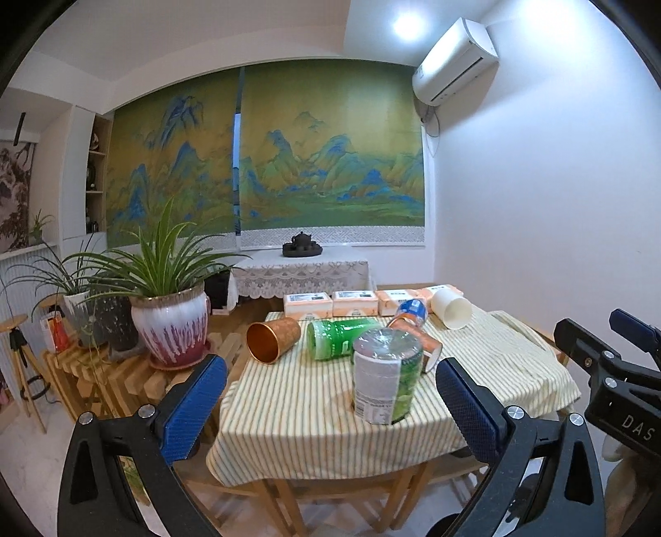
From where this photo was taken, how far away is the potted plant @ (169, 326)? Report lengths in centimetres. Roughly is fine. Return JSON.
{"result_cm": 36}
